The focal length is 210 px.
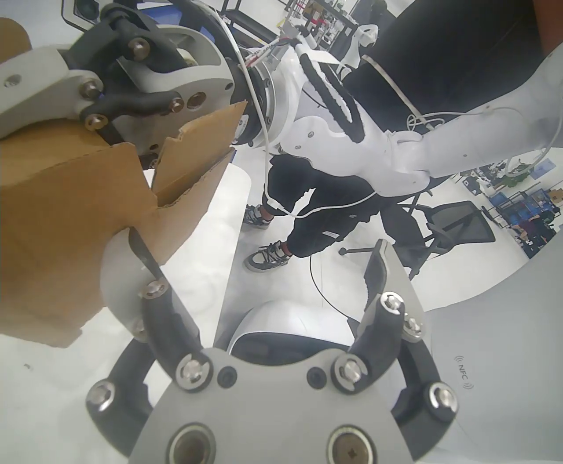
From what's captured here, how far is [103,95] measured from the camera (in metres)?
0.080

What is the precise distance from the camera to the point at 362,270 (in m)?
1.669

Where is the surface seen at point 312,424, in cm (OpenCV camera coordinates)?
(0.9, 4.5, 4.7)

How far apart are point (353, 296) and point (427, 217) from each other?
868mm

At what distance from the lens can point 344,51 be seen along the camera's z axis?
98.89 inches

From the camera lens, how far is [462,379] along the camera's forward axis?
23.3 centimetres

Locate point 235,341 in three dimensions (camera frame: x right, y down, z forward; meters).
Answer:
(-0.130, 0.376, 0.719)

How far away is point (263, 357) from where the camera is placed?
0.725 m

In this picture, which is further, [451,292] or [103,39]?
[451,292]

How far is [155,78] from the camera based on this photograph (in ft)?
0.288

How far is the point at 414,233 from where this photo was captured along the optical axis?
1.532 meters

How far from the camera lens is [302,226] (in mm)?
888

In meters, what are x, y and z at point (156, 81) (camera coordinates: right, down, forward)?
(-0.051, -0.066, 0.088)

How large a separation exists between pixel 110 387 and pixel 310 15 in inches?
232.07

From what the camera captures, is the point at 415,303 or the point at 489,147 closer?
the point at 415,303

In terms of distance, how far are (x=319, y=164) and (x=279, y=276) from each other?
1.071 metres

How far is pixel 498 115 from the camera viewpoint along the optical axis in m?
0.254

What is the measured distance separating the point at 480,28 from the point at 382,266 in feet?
1.760

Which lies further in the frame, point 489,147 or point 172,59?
point 489,147

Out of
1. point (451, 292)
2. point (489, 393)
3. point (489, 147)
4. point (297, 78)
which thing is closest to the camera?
point (297, 78)

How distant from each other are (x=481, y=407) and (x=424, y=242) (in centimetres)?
156.8

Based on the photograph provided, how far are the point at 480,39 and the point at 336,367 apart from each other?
58.9 cm

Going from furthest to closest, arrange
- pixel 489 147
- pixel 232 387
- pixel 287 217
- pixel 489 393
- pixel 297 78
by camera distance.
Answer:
pixel 287 217
pixel 489 147
pixel 489 393
pixel 297 78
pixel 232 387
